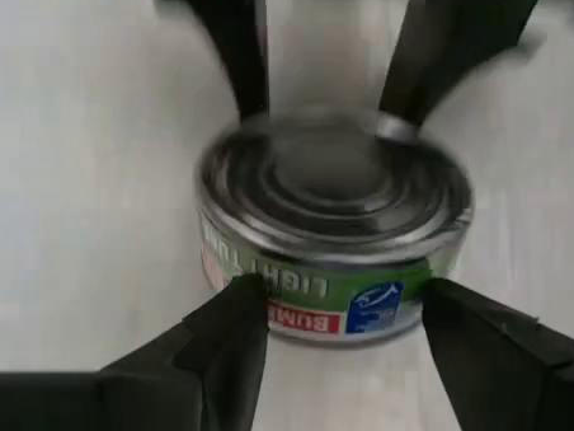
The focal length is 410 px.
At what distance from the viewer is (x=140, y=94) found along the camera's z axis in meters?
0.18

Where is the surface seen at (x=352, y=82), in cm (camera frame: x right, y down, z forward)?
(3.0, -6.0, 18.6)

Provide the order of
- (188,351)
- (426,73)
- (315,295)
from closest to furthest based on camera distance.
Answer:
(188,351) < (315,295) < (426,73)

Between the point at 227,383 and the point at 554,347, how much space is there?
0.174 ft

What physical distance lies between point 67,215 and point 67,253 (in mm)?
16

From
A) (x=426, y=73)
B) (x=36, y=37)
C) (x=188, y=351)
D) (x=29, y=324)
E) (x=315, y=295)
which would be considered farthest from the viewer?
(x=36, y=37)

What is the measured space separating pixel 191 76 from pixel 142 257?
0.08 meters

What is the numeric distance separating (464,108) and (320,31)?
0.07 metres

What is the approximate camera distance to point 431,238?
0.10 m

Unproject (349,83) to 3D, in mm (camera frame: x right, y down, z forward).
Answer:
(29, -60, 185)

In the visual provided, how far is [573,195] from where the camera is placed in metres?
0.18

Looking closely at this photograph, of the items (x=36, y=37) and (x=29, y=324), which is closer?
(x=29, y=324)

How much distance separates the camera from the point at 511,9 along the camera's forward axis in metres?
0.12

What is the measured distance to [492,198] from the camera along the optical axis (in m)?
0.18

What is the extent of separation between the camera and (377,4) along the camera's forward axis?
0.19 meters

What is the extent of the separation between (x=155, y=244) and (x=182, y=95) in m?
0.07

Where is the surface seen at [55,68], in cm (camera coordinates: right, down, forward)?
(-10.0, -6.4, 18.3)

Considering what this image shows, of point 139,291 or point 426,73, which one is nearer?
point 426,73

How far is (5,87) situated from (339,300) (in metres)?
0.17

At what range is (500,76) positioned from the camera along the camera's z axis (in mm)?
188

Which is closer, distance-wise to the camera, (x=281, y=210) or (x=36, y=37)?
(x=281, y=210)

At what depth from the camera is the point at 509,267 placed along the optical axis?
0.17 m

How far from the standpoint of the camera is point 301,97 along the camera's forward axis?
0.18 meters
